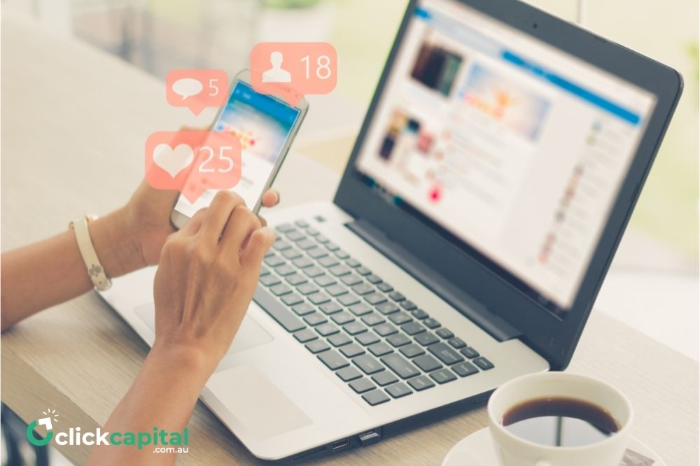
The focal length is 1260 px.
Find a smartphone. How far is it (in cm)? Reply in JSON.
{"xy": [255, 140], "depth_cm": 101.3}
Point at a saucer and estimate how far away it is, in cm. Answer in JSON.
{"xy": [486, 453], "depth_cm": 85.3}
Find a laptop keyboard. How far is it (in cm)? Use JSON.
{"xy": [358, 320], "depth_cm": 97.0}
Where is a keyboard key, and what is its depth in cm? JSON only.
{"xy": [277, 311], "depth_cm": 97.9}
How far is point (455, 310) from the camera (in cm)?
99.2
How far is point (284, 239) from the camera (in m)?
1.080
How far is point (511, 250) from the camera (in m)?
0.971
